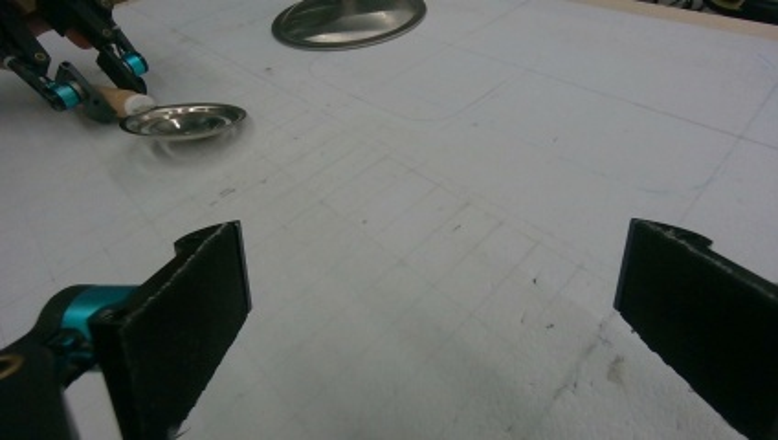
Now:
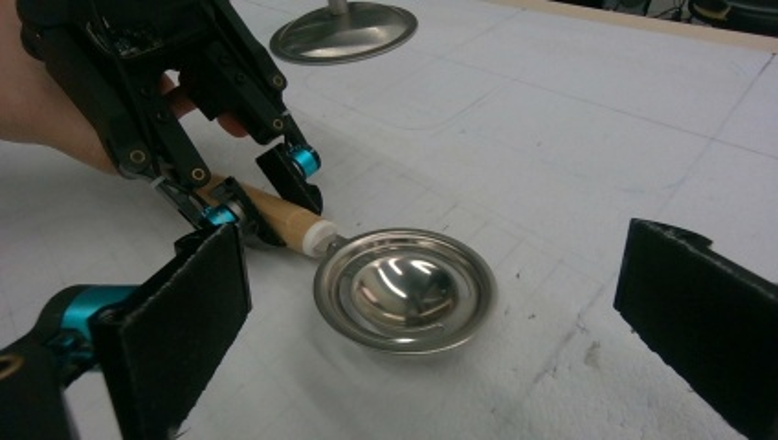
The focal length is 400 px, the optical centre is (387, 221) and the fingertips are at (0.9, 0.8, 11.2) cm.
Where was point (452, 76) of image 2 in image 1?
[463, 64]
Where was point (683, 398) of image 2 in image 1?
[715, 421]
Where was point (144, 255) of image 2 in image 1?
[138, 251]
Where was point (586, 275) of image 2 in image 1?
[606, 282]
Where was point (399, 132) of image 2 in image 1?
[407, 124]
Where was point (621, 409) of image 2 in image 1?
[647, 431]
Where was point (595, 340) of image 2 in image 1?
[618, 353]
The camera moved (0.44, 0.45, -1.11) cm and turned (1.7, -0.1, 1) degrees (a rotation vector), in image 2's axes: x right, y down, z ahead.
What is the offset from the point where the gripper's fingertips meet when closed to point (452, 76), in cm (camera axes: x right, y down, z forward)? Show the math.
Same point in image 1: (463, 64)
Lens distortion: small
Without the rotation = (463, 64) rotated by (-1.7, 0.1, -1) degrees = (460, 76)
Disparity in x = 460 - 452 = 8 px, too small to triangulate
Depth by eye ≈ 30.8 cm
Right of the camera = (x - centre x) × depth / focal length = (452 - 387) × 30.8 / 400 = 5.0 cm
Down from the camera = (y - centre y) × depth / focal length = (76 - 221) × 30.8 / 400 = -11.2 cm
From the fingertips = (right, down, depth) - fingertips = (5.0, -11.2, 30.8) - (0.9, 0.8, 11.2) = (4.1, -12.0, 19.6) cm
Would closing now pinch that exact spot? no
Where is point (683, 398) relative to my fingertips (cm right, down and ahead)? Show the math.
Same point in image 1: (715, 421)
Lens distortion: small
Without the rotation = (715, 421) rotated by (-1.7, 0.1, -1) degrees = (725, 430)
Disparity in x = 725 - 683 = 42 px
Pixels from centre = 725 - 387 = 338 px
Depth = (focal length × move right - pixels from centre × move ahead) / disparity = (400 × 0.44 - 338 × (-1.11)) / 42 = (176 - (-375.18)) / 42 = 551.18 / 42 = 13.1 cm
Right of the camera = (x - centre x) × depth / focal length = (683 - 387) × 13.1 / 400 = 9.7 cm
Down from the camera = (y - centre y) × depth / focal length = (398 - 221) × 13.1 / 400 = 5.8 cm
From the fingertips = (right, down, depth) - fingertips = (9.7, 5.8, 13.1) - (0.9, 0.8, 11.2) = (8.8, 5.0, 1.9) cm
Would closing now pinch that exact spot? no
